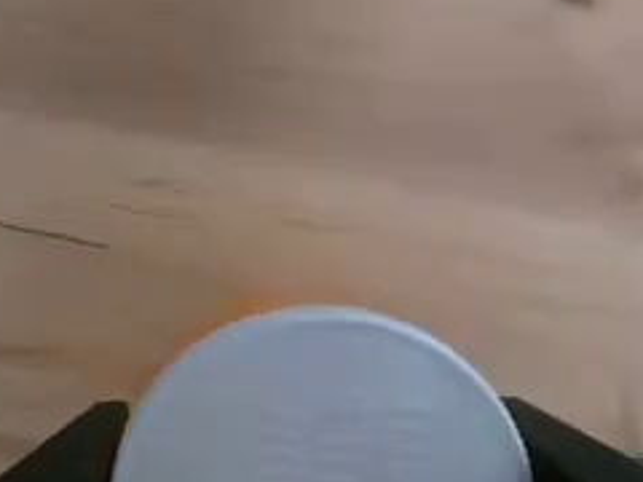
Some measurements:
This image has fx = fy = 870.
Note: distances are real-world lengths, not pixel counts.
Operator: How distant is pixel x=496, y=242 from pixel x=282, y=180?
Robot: Estimated: 0.041 m.
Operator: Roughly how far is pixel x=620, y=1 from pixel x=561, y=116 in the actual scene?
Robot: Estimated: 0.024 m.
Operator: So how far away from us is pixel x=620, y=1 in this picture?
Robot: 0.168 m or so.
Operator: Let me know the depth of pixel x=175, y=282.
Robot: Somewhere near 0.158 m.
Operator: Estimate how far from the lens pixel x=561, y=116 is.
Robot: About 0.167 m from the camera.
